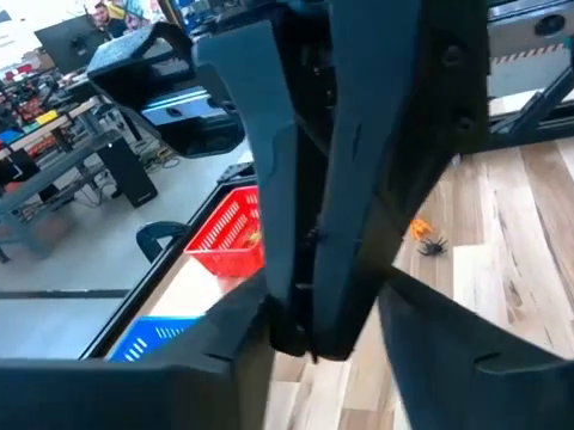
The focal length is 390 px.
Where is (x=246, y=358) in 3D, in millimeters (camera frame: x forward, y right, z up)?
(64, -7, -24)

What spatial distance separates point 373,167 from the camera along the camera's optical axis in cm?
8.0

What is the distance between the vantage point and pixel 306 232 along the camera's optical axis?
8.7 centimetres

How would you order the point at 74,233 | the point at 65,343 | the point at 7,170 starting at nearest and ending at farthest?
the point at 65,343
the point at 7,170
the point at 74,233

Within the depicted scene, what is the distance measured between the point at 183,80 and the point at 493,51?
102 mm

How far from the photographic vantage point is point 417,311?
7.8cm

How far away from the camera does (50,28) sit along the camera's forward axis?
143.23 inches

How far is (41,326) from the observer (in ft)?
7.499

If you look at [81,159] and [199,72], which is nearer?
[199,72]

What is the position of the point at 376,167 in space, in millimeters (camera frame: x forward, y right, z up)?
(80, 18, 10)

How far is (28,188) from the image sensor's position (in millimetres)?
3087

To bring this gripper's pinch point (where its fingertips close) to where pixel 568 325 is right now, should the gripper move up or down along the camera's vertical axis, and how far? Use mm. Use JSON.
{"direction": "down", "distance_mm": 69}

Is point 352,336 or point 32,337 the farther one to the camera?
point 32,337

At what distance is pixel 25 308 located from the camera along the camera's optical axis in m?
2.536

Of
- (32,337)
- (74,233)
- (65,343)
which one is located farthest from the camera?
(74,233)

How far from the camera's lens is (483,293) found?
0.357 m

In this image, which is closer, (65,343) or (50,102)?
(65,343)

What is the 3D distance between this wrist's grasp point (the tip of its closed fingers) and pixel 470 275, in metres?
0.323

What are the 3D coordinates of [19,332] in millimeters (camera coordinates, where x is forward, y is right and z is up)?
(2323, -1589, -701)

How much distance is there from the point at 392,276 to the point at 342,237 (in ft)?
0.080

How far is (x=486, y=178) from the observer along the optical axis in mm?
499

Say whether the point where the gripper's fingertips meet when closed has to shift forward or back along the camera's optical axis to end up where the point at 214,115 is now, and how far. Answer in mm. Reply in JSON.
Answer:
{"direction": "forward", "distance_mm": 35}

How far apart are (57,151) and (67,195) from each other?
40.7 cm

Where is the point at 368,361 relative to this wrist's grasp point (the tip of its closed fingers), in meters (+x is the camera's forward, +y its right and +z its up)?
(0.235, 0.060, -0.112)

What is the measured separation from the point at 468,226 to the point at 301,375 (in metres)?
0.250

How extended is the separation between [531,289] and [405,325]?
32.5 cm

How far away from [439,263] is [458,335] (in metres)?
0.369
